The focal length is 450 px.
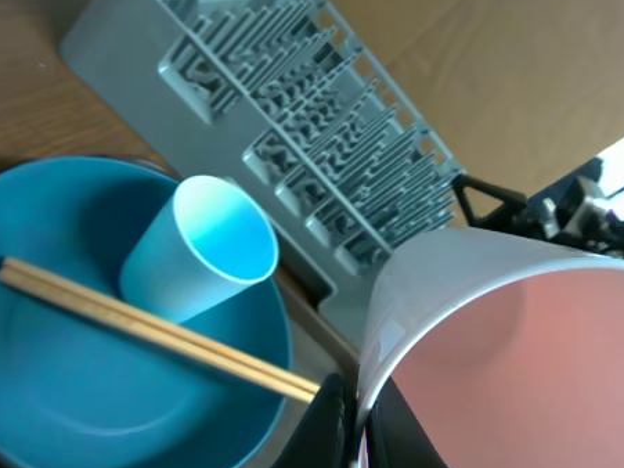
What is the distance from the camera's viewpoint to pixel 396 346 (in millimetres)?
76

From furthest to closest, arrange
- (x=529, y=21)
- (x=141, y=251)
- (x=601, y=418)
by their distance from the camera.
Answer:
(x=529, y=21) → (x=141, y=251) → (x=601, y=418)

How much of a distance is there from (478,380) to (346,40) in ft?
2.352

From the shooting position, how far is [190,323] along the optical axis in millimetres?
329

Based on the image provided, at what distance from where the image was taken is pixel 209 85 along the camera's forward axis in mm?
379

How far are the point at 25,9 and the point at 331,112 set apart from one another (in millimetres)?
412

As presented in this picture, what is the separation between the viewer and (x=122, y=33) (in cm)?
36.5

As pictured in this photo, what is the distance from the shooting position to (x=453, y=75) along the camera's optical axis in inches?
32.90

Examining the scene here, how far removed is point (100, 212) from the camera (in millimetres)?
308

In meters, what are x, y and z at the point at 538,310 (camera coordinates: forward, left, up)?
(0.136, -0.072, -0.024)

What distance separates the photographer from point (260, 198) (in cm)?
40.6

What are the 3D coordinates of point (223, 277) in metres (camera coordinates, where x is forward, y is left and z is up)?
(0.256, 0.049, -0.024)

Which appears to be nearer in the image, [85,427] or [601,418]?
[601,418]

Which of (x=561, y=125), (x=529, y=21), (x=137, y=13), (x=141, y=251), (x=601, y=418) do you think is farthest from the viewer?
(x=561, y=125)

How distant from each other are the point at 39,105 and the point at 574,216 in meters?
0.427

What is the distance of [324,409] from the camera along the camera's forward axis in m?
0.076

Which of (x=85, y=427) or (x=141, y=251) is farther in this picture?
(x=141, y=251)

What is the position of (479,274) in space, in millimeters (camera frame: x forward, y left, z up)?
(78, -30, -7)

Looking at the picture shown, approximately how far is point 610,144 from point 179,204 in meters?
0.867

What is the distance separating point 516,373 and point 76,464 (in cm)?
21.2

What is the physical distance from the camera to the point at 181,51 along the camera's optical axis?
365 mm

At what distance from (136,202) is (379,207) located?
31.8 centimetres

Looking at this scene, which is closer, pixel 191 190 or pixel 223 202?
pixel 191 190
